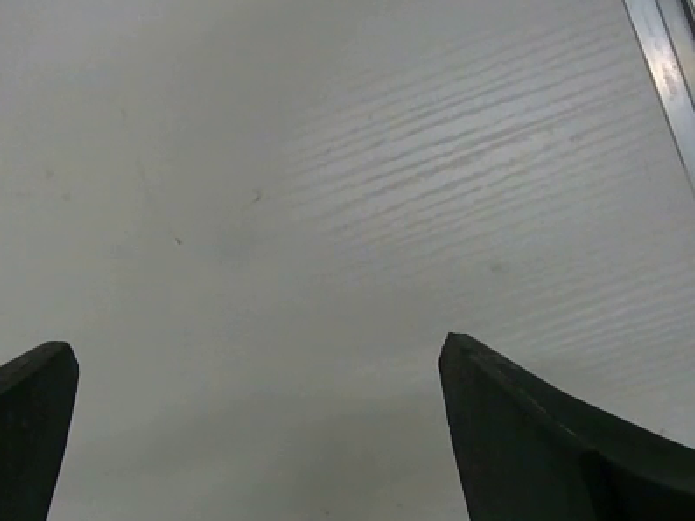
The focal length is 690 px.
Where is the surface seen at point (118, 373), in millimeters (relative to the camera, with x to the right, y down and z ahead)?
(-94, 46, 277)

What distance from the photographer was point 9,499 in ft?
0.353

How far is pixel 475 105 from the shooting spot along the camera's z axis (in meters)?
0.247

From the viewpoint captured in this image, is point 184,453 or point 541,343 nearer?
point 541,343

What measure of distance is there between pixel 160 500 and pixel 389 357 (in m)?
0.111

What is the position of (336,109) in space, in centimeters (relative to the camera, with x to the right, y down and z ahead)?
(-0.4, -5.6, 25.7)

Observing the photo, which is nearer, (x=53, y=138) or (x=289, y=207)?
(x=289, y=207)

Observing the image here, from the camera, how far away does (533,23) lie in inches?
9.54

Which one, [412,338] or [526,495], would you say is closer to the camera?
[526,495]

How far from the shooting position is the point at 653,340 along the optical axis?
23.5cm

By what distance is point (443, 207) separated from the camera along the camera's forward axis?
0.817 ft

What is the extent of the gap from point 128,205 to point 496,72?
0.150 meters

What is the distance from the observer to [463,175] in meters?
0.247

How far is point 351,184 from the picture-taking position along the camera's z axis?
0.841 feet

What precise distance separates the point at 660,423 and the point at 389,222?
111 millimetres

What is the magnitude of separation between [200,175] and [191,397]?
88 millimetres

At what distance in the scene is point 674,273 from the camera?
0.233 metres

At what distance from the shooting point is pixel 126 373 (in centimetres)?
27.6

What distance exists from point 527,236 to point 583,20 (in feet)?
0.245

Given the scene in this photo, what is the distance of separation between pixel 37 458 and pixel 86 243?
17.4cm

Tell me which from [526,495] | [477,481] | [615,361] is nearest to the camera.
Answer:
[526,495]

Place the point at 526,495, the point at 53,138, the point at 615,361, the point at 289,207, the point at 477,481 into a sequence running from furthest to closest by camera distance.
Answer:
the point at 53,138 → the point at 289,207 → the point at 615,361 → the point at 477,481 → the point at 526,495

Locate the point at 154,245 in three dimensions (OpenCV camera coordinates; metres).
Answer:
(-0.078, -0.006, 0.273)
